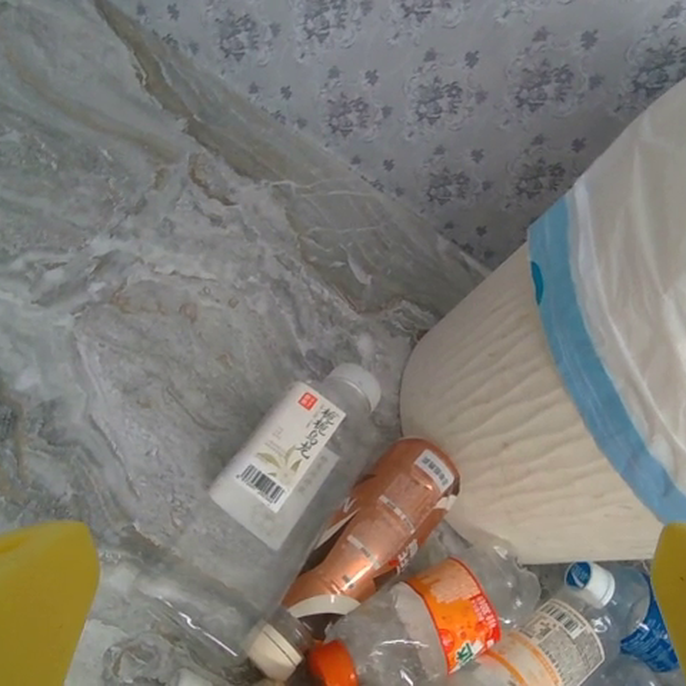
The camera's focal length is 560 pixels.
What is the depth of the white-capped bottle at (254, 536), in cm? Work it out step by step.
Actual size: about 19.1 cm
Endpoints: (181, 631), (375, 382)
Size in pixels = sqrt((375 - 181)^2 + (631 - 382)^2) = 316 px
Depth = focal length * actual size / size in pixels = 560 * 19.1 / 316 = 33.8 cm
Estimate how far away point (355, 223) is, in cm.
51.0
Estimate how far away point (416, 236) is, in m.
0.54
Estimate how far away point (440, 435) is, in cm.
39.6
